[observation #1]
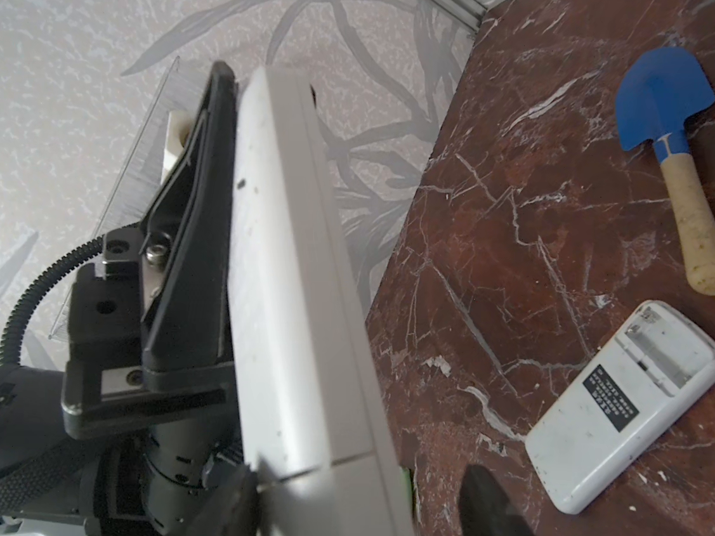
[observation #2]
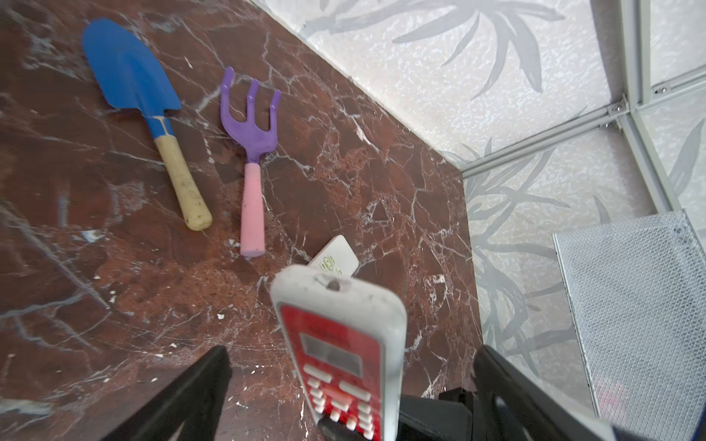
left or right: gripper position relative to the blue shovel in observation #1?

left

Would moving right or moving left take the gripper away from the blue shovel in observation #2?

right

